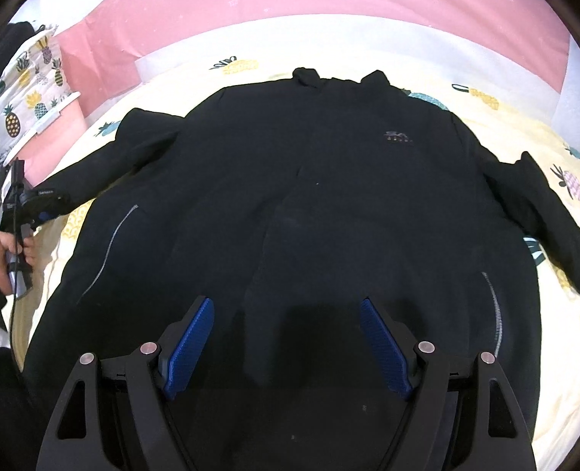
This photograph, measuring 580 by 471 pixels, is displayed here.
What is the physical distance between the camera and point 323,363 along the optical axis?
12.2cm

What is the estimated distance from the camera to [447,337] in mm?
120

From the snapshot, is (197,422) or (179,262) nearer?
(197,422)

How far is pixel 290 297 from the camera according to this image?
0.487 ft

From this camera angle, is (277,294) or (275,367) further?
(277,294)

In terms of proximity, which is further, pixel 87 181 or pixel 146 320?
pixel 87 181

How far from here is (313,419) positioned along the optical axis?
0.333 feet

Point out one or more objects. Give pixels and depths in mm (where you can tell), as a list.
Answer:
- yellow pineapple-print sheet (534, 135)
- large black jacket (305, 174): 227 mm
- pineapple-print cloth (19, 96)

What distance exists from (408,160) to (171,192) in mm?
266

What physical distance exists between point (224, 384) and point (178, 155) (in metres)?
0.27

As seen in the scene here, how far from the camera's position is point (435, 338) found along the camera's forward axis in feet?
0.40

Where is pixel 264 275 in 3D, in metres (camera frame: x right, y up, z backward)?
(-0.018, -0.028, -0.160)

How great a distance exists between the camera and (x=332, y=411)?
0.10 m

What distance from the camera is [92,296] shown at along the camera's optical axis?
15.9 cm

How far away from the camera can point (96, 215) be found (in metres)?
0.21

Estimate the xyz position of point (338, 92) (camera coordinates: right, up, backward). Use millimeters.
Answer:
(82, 242, -339)

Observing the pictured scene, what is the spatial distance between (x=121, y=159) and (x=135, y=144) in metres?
0.03

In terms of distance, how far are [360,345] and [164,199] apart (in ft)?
0.72
